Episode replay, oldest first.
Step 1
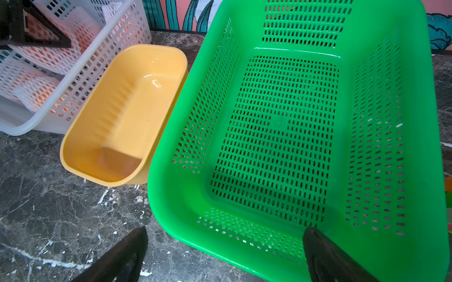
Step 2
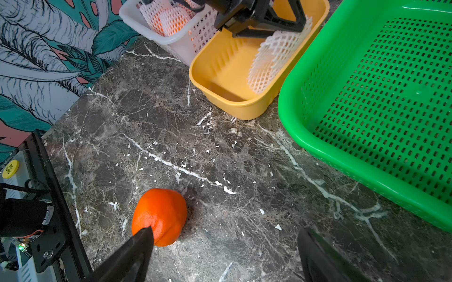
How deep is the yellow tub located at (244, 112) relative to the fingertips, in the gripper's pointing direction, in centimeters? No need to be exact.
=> Still 19 centimetres.
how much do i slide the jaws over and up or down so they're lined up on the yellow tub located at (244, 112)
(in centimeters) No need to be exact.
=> Move 3 centimetres to the right and 2 centimetres up.
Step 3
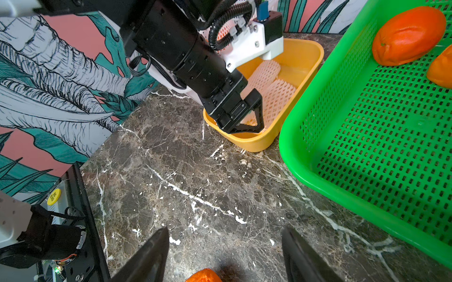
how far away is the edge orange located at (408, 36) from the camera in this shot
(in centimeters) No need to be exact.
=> 24 centimetres.
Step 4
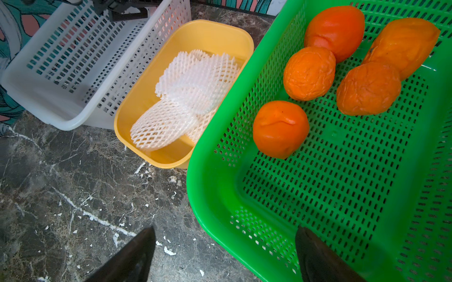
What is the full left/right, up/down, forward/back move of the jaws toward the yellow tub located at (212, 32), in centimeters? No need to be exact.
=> 2 centimetres to the left, 13 centimetres up and 28 centimetres forward in the gripper frame.
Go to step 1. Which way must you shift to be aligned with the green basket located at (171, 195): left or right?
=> It's left for the green basket located at (171, 195).
